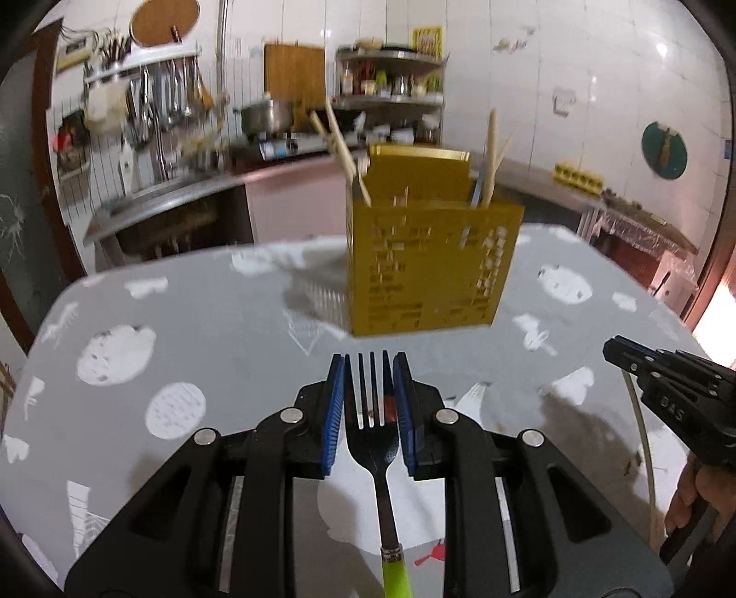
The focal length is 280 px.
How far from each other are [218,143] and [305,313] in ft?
4.532

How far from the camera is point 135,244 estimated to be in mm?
732

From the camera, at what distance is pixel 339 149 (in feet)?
0.771

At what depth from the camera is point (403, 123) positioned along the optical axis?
1.834 meters

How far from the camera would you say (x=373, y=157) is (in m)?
0.246

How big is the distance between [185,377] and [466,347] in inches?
10.49

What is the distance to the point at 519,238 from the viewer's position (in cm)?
45.9

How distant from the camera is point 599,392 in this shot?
0.201 metres

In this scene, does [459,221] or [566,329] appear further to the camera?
[566,329]

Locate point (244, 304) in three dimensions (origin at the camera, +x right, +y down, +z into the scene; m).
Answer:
(-0.137, 0.013, 0.297)

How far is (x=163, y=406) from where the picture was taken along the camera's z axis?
0.183 meters

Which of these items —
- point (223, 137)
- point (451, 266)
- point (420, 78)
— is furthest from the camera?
point (420, 78)

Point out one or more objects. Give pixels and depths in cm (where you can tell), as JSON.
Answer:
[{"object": "yellow perforated utensil holder", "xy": [433, 272], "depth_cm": 24.1}, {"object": "green handle", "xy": [396, 575]}, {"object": "steel fork", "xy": [374, 414], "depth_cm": 11.0}]

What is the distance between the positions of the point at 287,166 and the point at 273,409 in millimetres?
997

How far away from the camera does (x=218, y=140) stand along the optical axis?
1167 mm

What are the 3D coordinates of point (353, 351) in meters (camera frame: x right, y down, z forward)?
(-0.013, 0.053, 0.254)

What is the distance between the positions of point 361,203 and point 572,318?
0.971ft

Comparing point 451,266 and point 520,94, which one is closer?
point 451,266
